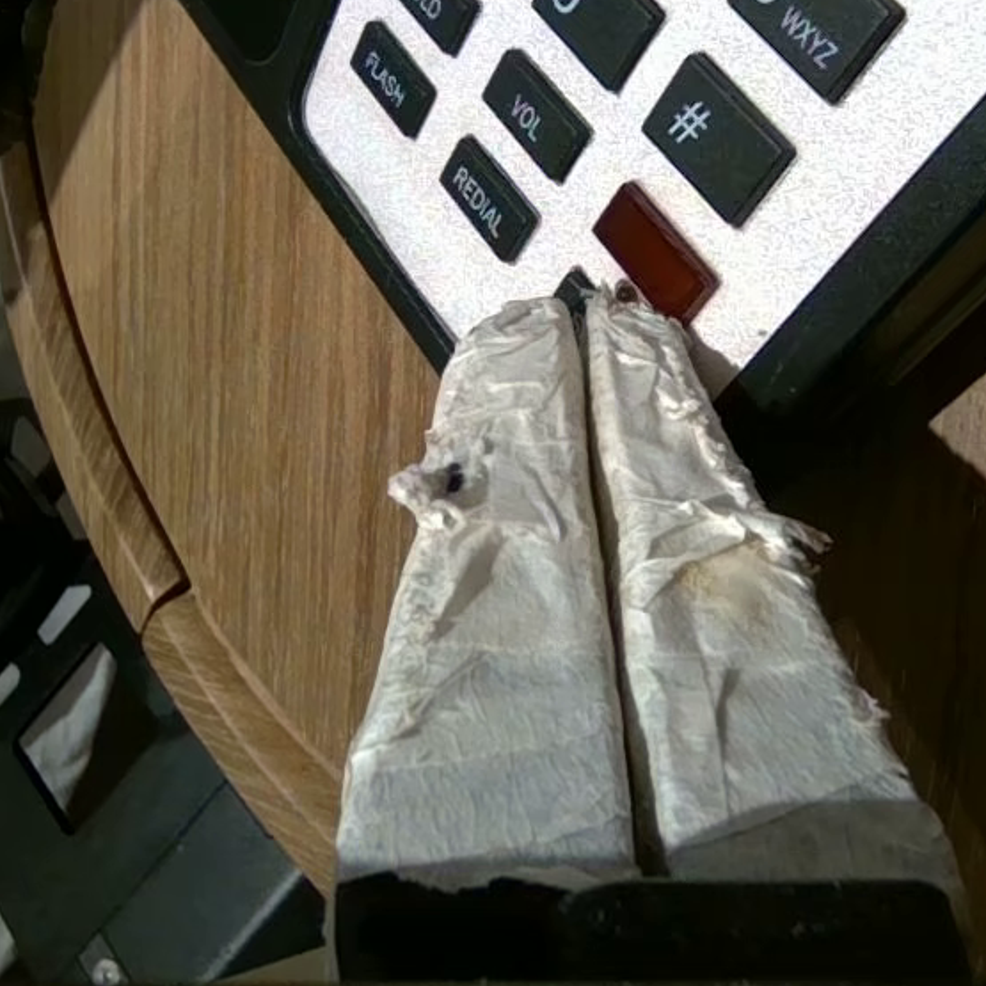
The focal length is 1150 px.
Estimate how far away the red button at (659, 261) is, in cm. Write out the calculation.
Actual size ≈ 1.6 cm
Edge pixels: (610, 204), (700, 310)
Apparent size = √((700 - 610)² + (310 - 204)²) = 139 px
Depth = focal length × actual size / apparent size = 1150 × 1.6 / 139 = 13.2 cm
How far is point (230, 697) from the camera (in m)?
0.229
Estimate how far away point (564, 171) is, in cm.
13.6
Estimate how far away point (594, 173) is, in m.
0.133
